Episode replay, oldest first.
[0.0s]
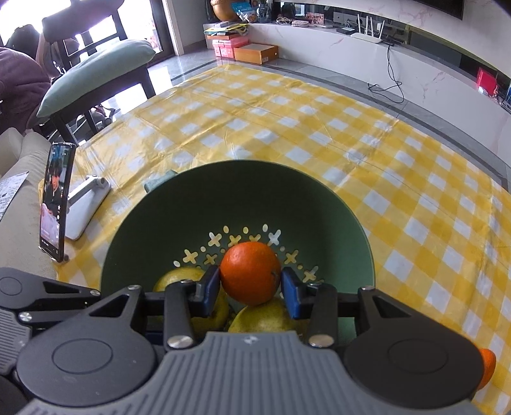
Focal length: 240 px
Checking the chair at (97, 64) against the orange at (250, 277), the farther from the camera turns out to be the chair.
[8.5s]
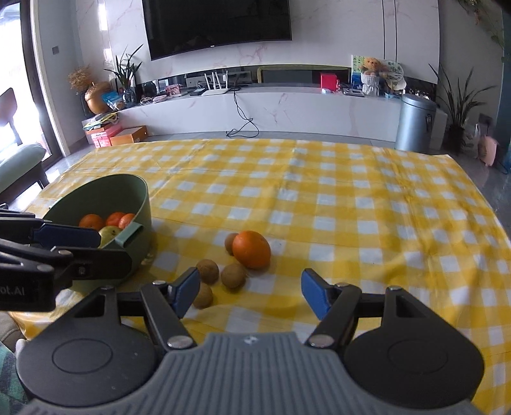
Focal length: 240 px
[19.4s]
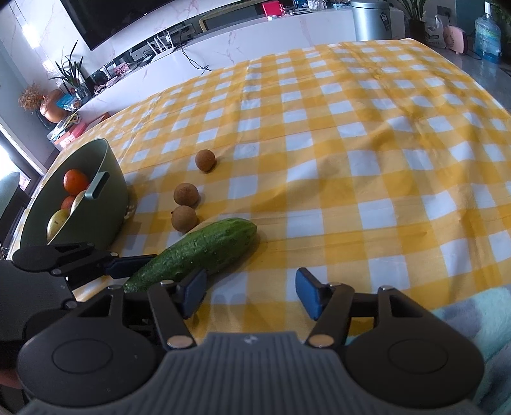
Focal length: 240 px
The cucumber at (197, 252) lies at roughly sixteen centimetres from the camera.
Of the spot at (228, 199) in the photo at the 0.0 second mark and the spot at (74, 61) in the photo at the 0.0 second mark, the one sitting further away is the spot at (74, 61) in the photo at the 0.0 second mark.
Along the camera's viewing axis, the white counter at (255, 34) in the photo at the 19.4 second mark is one hundred thirty-one centimetres out.
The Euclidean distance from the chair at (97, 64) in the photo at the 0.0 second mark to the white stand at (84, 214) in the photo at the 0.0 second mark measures sixty-three centimetres.
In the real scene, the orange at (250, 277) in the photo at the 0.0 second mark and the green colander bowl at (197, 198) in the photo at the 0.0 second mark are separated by twelve centimetres, point to point.
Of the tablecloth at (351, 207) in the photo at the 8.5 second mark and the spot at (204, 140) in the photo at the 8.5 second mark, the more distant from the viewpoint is the spot at (204, 140) in the photo at the 8.5 second mark.
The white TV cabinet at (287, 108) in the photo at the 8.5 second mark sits one hundred sixty centimetres from the camera.
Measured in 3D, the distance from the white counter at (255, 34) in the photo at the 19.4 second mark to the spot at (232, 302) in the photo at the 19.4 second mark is one hundred sixty-eight centimetres.
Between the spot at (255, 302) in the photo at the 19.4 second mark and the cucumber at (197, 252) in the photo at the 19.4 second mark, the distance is six centimetres.
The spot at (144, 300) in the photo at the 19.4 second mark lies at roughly eight centimetres from the camera.
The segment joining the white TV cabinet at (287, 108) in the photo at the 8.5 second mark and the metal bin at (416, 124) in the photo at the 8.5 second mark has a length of eighty-nine centimetres.
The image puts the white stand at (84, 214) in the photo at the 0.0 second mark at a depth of twenty-nine centimetres.
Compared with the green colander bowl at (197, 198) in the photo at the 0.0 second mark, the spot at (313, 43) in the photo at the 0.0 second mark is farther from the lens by one hundred eighteen centimetres.
